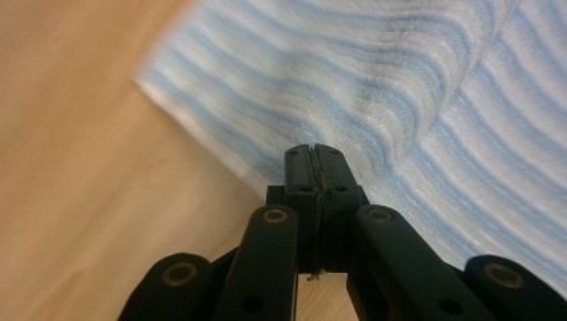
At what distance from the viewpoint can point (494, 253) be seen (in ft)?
0.515

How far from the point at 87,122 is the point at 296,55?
143mm

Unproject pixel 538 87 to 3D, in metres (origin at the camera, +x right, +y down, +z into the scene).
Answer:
(0.146, -0.042, 0.165)

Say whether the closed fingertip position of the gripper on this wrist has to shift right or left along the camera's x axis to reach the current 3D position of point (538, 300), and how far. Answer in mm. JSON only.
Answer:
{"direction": "right", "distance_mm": 35}

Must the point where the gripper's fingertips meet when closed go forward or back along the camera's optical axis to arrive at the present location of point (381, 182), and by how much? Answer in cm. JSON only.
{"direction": "forward", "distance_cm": 5.0}

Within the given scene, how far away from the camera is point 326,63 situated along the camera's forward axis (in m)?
0.173

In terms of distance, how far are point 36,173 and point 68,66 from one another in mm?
74

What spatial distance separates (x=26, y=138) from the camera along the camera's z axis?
0.191m

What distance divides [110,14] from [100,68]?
0.040 meters

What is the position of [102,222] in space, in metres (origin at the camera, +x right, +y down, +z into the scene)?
(-0.113, 0.039, 0.180)

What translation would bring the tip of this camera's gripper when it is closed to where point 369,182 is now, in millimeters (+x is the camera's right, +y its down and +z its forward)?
(39, 5, 50)

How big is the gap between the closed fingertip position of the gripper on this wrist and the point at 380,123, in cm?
7.1

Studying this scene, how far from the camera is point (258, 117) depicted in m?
0.175

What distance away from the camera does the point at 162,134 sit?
18.4cm

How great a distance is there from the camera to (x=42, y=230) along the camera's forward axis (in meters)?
0.183

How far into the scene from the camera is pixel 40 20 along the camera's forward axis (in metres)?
0.202

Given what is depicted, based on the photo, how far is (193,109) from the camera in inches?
7.19

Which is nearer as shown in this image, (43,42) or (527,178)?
(527,178)

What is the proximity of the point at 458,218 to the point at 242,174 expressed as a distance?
0.408 feet

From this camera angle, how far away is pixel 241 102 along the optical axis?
0.180m

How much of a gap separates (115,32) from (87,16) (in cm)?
2.5

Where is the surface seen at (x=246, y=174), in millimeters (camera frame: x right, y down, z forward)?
(-22, 8, 174)

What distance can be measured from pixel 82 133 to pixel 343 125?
6.59 inches
